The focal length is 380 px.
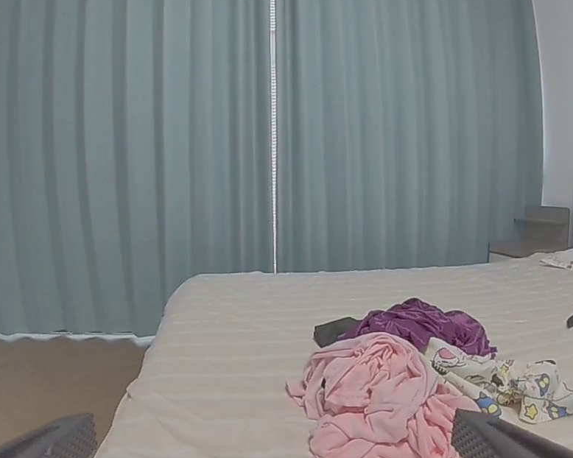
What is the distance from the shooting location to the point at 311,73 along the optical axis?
5.898 feet

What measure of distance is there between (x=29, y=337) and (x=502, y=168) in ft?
9.295

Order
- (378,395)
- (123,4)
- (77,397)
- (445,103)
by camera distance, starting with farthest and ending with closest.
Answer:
(445,103) → (123,4) → (77,397) → (378,395)

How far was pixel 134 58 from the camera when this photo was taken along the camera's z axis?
1670 mm

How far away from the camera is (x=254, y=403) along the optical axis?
0.584 m

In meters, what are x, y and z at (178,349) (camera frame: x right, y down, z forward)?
(-0.237, 0.266, 0.799)

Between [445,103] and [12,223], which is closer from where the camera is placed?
[12,223]

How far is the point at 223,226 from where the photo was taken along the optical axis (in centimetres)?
180.5

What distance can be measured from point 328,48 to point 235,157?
72.7 cm

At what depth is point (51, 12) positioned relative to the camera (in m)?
1.579

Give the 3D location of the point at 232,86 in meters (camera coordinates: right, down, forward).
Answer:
(-0.256, -0.682, 1.749)

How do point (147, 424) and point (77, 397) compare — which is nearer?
point (147, 424)

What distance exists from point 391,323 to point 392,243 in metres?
1.386

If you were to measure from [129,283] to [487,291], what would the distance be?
159.1cm

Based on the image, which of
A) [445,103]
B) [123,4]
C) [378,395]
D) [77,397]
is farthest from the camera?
[445,103]

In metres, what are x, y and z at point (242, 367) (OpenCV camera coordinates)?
(-0.084, 0.271, 0.716)

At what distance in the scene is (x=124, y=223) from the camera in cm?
177.2

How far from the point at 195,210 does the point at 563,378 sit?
61.79 inches

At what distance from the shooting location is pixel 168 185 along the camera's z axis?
69.01 inches

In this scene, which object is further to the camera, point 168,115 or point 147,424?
point 168,115

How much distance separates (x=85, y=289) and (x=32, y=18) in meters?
1.435

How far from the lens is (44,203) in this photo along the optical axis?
1.694 m

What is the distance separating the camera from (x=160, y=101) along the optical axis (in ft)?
5.614
